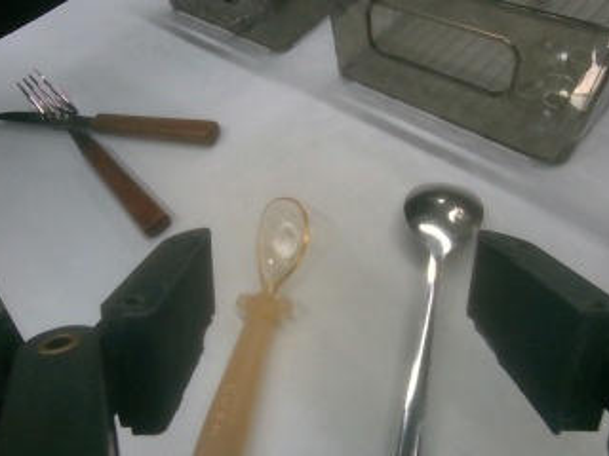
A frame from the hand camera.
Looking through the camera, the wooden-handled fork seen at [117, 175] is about 25.5 cm away.
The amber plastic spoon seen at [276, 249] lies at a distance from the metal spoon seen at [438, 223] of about 8.1 cm.
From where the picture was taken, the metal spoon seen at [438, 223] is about 19.6 cm away.
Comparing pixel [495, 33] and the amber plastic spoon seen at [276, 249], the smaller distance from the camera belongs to pixel [495, 33].
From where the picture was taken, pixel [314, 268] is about 20.4 cm away.
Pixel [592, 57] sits 15.8 cm from the camera.
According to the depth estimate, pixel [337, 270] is 20.1 cm from the camera.
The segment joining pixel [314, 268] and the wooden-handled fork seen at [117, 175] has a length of 14.2 cm.
